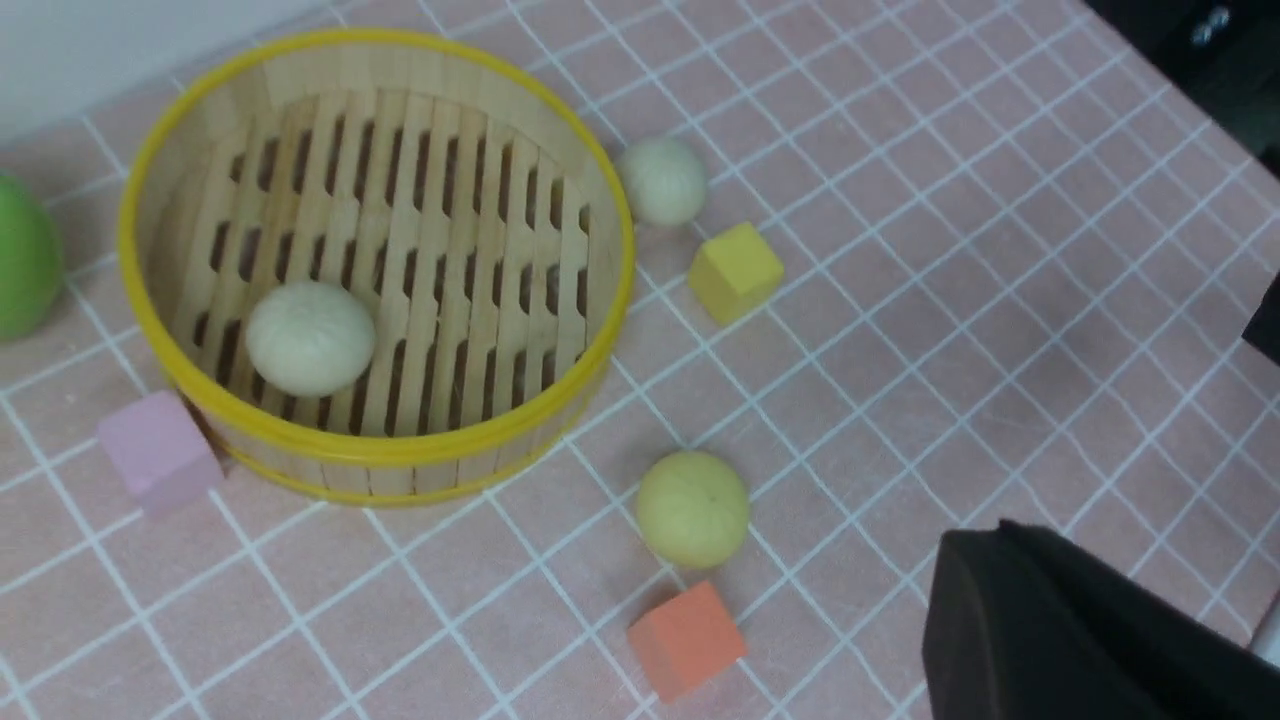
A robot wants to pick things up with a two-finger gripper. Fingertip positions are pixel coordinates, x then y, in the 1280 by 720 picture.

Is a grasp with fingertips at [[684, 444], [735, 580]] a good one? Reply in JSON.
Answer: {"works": true}

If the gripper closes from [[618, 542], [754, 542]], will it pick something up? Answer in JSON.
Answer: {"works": true}

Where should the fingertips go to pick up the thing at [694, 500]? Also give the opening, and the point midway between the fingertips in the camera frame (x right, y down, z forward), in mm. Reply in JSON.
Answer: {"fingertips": [[630, 461], [742, 573]], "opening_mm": 76, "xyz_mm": [19, 70, 436]}

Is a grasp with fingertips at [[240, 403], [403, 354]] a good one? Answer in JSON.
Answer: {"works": false, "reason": "blocked"}

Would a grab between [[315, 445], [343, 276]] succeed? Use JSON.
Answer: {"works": false, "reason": "blocked"}

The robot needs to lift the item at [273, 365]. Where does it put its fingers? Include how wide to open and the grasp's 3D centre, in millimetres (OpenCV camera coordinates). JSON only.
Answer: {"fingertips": [[233, 347], [391, 357]], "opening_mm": 65, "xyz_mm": [-146, -8, 399]}

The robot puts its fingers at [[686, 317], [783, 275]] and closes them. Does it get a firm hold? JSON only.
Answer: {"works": true}

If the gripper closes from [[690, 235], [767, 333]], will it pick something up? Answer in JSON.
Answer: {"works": true}

